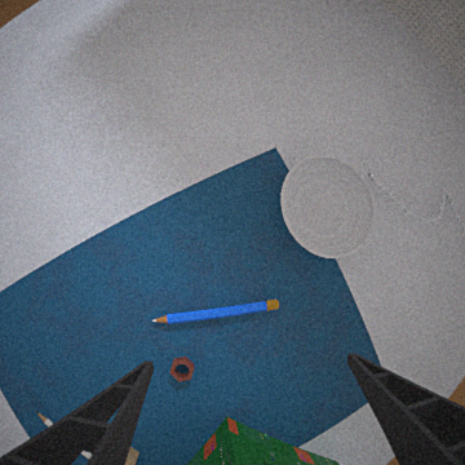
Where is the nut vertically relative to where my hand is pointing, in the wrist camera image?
Down by 3.1 in.
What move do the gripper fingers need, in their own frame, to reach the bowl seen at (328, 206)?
Right by 3.4 in, up by 2.5 in, forward by 6.1 in.
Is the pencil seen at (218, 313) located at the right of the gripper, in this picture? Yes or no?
No.
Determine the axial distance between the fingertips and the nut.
4.0 in.
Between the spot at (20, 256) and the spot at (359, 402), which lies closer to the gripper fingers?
The spot at (359, 402).
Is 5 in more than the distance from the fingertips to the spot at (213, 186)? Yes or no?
No.
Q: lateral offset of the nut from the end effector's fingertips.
Left by 2.2 in.
